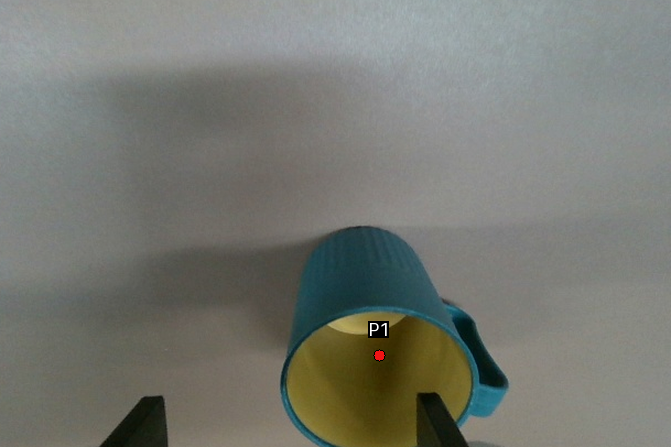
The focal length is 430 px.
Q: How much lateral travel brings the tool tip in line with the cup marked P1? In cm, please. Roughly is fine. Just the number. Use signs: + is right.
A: 5
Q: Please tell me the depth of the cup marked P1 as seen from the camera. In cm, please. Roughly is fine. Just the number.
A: 26
